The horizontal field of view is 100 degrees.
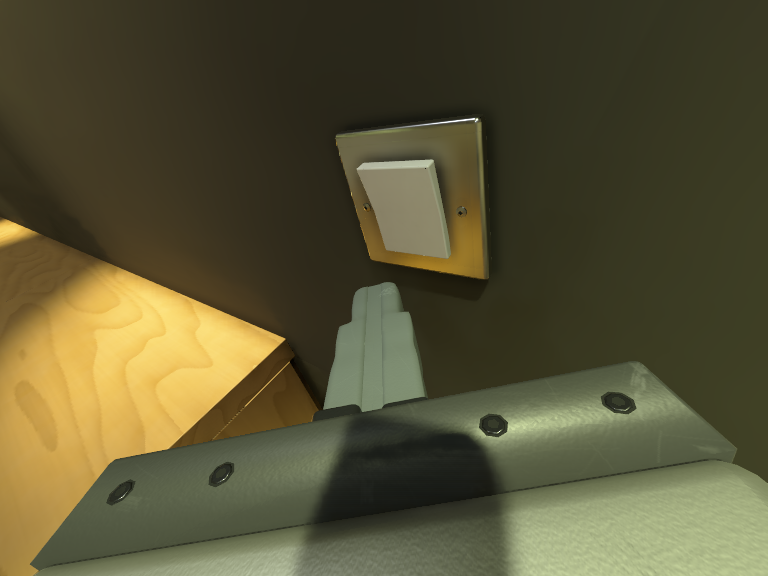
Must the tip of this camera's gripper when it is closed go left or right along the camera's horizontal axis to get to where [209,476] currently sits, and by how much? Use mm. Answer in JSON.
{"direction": "left", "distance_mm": 30}

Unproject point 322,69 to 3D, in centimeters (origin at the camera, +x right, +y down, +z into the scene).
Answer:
(-3.2, -11.5, 17.0)

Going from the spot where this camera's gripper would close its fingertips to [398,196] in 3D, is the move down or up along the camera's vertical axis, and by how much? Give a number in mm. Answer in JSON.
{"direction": "up", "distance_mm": 56}

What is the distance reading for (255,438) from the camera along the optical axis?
0.216 ft

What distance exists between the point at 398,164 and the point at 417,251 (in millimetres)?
53

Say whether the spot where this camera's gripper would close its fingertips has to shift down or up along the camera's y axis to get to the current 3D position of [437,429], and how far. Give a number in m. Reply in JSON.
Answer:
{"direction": "down", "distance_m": 0.018}

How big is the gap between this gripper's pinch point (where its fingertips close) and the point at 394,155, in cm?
7.7

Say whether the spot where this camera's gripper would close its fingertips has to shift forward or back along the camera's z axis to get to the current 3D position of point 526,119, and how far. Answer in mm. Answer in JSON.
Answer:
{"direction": "back", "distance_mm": 20}

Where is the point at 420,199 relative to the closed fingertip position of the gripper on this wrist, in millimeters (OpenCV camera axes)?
(21, -52, 12)

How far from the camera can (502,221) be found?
16.5 centimetres

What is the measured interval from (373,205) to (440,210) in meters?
0.042

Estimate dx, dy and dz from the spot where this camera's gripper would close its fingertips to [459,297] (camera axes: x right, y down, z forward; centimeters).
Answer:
(5.2, -0.1, 6.2)

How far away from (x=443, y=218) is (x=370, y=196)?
0.044 m

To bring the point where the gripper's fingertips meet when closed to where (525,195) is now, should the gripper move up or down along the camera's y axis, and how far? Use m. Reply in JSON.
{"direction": "up", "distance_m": 0.050}

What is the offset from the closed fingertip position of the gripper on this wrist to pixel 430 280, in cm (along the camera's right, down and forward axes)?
(3.4, -1.2, 6.8)

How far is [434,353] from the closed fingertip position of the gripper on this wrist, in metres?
0.135

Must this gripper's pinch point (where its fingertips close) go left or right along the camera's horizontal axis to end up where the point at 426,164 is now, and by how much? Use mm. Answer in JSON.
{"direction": "right", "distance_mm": 22}

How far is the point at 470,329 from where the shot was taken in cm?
22.8

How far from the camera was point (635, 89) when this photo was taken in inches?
4.30

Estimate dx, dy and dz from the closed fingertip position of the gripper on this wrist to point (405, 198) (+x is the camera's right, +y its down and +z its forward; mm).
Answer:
(13, -54, 17)
